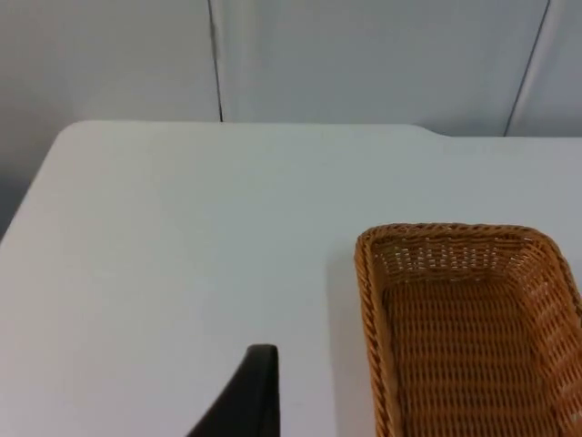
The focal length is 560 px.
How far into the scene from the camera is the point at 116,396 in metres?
0.471

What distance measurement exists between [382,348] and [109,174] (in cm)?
40.6

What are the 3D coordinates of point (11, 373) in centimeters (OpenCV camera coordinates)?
(-24.2, 12.5, 48.2)

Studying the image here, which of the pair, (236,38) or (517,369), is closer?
(517,369)

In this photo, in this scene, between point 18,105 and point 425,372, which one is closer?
point 425,372

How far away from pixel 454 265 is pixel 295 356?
18.6 centimetres

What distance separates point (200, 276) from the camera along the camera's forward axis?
0.567 meters

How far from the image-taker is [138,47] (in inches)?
26.27

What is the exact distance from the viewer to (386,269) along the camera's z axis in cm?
55.1

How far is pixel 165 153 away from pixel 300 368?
350 millimetres

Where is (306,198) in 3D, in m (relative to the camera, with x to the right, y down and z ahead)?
(0.015, -0.034, 0.658)

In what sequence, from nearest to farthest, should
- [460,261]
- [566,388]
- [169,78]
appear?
[566,388], [460,261], [169,78]

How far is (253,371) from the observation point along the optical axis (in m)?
0.132

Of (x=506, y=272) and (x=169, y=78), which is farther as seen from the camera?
(x=169, y=78)

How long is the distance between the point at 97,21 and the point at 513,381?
57.5cm

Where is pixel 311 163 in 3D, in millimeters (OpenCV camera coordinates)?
(22, -82, 708)

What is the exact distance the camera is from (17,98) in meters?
0.715

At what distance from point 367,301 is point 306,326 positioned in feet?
0.262

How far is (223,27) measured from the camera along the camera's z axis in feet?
2.133

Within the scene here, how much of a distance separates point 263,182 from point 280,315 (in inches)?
7.85

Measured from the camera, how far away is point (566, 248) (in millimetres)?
619

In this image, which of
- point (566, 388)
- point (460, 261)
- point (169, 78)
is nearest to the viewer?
point (566, 388)

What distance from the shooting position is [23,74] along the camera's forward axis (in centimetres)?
68.9
